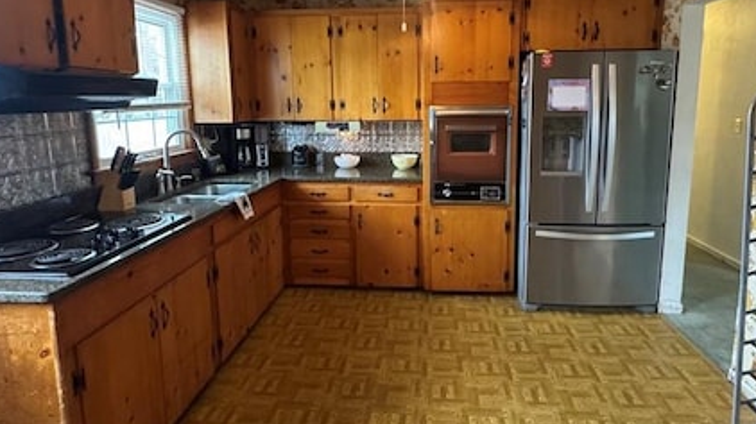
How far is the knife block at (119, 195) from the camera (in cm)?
259.2
